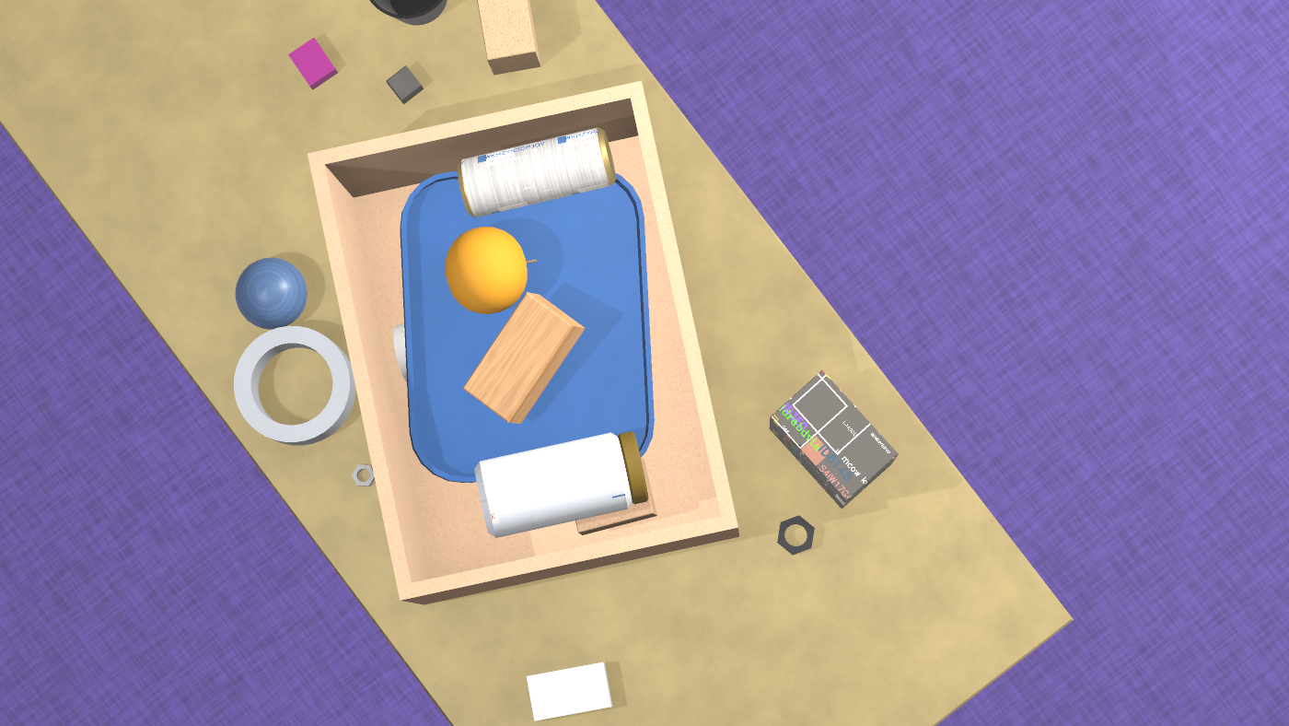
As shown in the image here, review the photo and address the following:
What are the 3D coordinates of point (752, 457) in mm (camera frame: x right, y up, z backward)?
(101, -88, -3219)

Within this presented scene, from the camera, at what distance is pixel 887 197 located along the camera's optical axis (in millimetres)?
3951

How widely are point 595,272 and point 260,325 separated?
0.323 m

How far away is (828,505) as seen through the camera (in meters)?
3.213

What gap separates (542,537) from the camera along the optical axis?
10.550ft

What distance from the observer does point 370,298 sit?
3.203 meters

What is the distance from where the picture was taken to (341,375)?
319.0cm

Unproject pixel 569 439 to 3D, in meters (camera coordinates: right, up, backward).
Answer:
(-0.068, -0.069, -3.116)

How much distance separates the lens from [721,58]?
3972 mm

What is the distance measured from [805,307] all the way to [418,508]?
16.00 inches

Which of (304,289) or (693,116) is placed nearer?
(304,289)

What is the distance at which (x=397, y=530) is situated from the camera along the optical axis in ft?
9.853

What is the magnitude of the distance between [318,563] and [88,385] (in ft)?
1.097

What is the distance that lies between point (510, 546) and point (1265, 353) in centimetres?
110.4

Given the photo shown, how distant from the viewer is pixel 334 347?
3.192 meters

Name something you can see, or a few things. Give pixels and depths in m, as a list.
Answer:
- can (536,172): 3.045 m
- nut (807,527): 3.195 m

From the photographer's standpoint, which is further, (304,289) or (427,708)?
(427,708)
